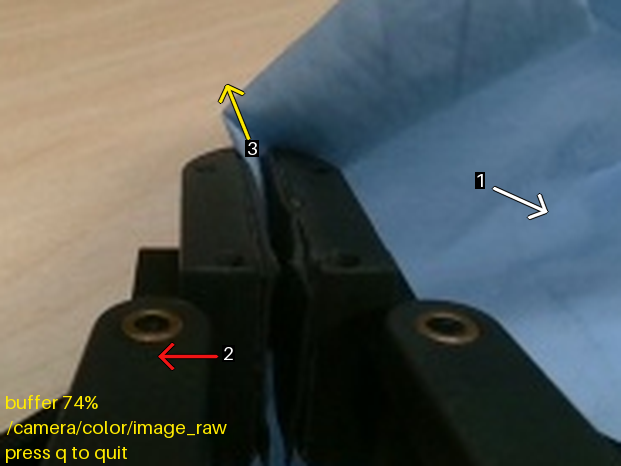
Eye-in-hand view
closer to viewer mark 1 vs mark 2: Mark 2
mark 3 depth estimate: 6.4 inches
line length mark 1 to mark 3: 2.8 inches
